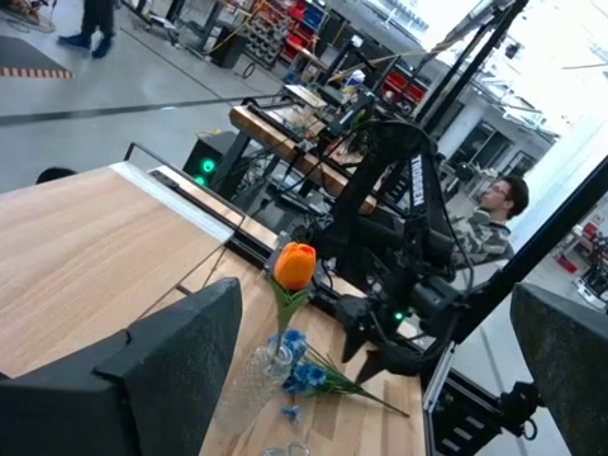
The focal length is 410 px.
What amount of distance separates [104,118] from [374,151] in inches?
113.39

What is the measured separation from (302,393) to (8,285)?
438 mm

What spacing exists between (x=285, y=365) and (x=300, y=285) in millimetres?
173

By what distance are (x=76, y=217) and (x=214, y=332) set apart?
469 millimetres

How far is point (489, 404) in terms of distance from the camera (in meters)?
0.87

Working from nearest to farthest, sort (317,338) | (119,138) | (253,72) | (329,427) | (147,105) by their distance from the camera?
(329,427) < (317,338) < (119,138) < (147,105) < (253,72)

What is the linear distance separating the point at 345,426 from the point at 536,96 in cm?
476.9

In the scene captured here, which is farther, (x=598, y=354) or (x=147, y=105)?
(x=147, y=105)

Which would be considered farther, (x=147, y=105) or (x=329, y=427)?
(x=147, y=105)

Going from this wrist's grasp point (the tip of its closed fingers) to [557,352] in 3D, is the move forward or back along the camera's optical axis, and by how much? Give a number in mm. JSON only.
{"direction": "back", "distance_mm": 25}

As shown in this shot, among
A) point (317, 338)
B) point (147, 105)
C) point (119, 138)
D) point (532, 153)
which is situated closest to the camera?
point (317, 338)

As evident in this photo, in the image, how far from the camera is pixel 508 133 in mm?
4367

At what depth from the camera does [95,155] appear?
265.2cm

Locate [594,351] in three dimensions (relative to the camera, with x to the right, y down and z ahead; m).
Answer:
(0.055, 0.023, 0.072)

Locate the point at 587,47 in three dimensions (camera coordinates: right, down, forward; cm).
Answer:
(293.1, -187.6, 395.2)

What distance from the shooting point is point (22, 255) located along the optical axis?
41.1 cm

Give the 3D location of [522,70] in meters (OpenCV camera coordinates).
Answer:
(2.429, -1.758, 4.326)

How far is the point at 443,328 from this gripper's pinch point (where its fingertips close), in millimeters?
513

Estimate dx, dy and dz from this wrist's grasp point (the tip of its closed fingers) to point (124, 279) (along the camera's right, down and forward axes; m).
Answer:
(-0.211, 0.035, 0.349)

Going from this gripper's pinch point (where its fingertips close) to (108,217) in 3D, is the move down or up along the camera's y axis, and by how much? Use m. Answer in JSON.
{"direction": "up", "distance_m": 0.033}

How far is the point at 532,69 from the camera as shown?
168.95 inches

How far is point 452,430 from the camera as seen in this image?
0.86 meters

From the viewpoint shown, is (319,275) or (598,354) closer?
(598,354)

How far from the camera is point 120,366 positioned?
6.4cm

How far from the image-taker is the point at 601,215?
4320mm

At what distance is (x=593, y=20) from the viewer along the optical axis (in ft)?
12.37

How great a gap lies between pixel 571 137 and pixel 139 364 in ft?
16.04
